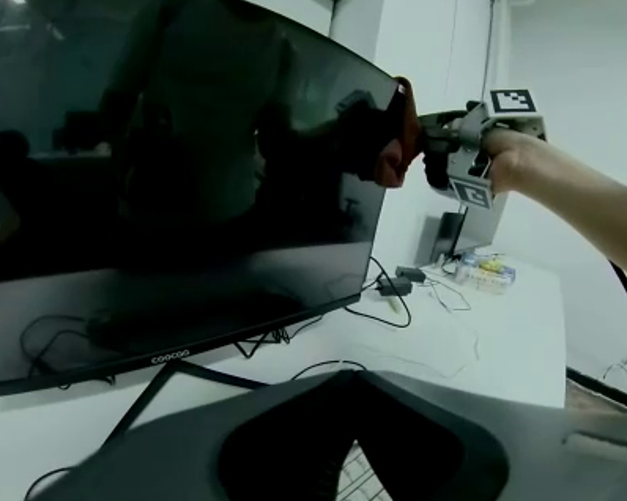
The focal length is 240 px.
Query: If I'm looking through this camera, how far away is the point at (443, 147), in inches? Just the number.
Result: 11
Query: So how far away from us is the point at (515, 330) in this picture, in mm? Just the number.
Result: 525
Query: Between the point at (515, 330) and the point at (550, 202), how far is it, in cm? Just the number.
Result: 57
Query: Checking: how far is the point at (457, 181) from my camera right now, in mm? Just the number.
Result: 243
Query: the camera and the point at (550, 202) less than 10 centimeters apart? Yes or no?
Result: No.
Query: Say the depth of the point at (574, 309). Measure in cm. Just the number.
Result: 102
